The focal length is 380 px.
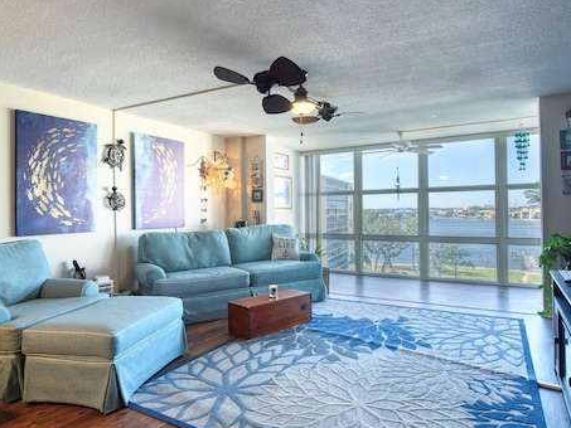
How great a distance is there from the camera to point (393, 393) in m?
2.46

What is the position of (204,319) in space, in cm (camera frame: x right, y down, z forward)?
(-89, 117, 416)

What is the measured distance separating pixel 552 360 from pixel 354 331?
5.19ft

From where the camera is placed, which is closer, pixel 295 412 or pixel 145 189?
pixel 295 412

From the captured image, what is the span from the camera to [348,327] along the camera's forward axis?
3834 millimetres

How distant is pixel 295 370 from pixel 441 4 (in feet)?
8.58

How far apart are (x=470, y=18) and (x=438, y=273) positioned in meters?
4.78

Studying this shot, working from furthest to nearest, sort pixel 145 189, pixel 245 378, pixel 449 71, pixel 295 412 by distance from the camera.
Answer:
1. pixel 145 189
2. pixel 449 71
3. pixel 245 378
4. pixel 295 412

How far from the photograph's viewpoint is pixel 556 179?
415cm

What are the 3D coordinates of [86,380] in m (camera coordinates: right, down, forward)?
(-1.24, 1.04, 2.32)

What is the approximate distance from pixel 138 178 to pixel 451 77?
3695 mm

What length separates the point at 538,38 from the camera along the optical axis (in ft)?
9.12

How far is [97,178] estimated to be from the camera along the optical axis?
435 cm

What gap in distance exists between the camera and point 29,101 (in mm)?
3721

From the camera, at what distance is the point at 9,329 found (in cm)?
240

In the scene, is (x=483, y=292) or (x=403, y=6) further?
(x=483, y=292)

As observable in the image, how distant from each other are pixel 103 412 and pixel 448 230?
5689 mm

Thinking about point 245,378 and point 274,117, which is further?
point 274,117

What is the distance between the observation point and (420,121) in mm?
5319

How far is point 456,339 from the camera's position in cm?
348

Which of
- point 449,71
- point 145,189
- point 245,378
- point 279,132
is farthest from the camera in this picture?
point 279,132

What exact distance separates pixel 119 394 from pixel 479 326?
3350mm

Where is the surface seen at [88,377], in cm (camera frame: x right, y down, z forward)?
(-122, 101, 232)
